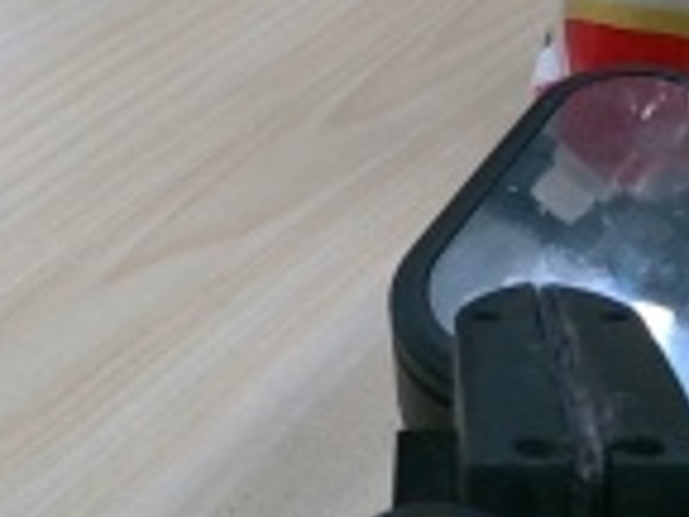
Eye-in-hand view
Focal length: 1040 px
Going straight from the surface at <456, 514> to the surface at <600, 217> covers 7.4 cm.
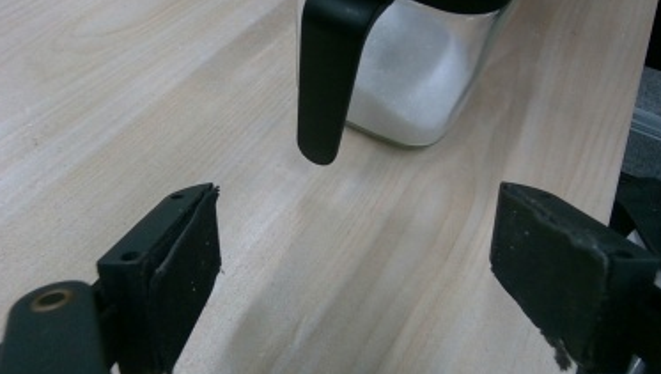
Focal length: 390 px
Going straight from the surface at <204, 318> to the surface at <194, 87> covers 10.8 cm.
